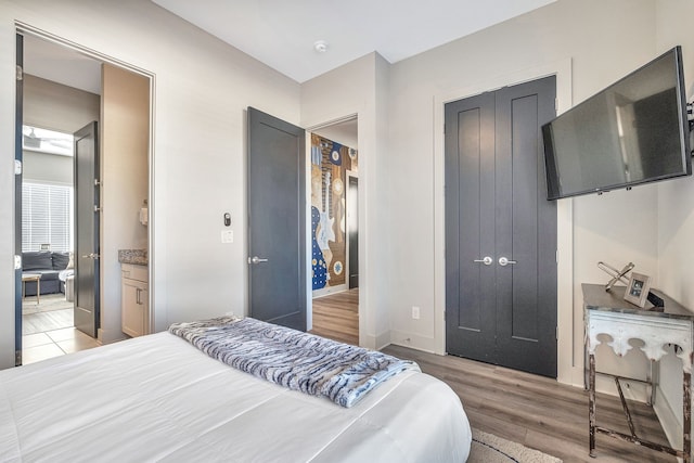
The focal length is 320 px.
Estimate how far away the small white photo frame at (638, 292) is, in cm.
163.4
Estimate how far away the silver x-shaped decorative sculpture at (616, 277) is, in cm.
216.9
